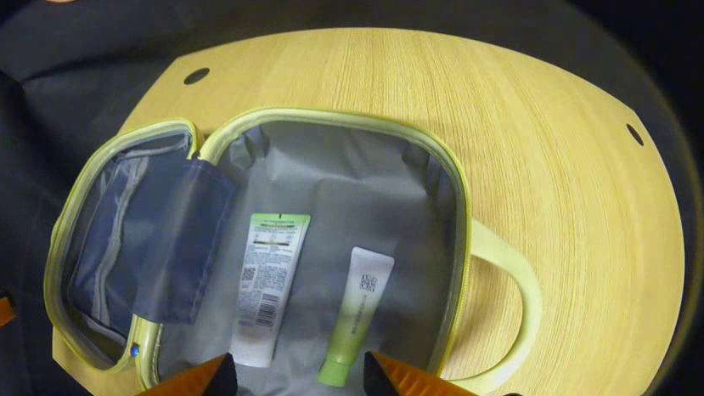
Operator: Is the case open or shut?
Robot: The case is open.
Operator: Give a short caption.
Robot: Two tubes in an open case
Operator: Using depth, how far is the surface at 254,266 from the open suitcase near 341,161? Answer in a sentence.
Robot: The distance of the surface at 254,266 from the open suitcase near 341,161 is about 12.9 cm.
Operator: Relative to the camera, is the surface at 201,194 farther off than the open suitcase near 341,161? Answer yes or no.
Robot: No
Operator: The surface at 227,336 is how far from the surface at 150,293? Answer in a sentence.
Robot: The distance of the surface at 150,293 from the surface at 227,336 is about 8.2 cm.
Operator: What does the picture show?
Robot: An open case with a yellow-green trim and grey lining sits on a light wood-grain surface, holding two green-and-white tubes.
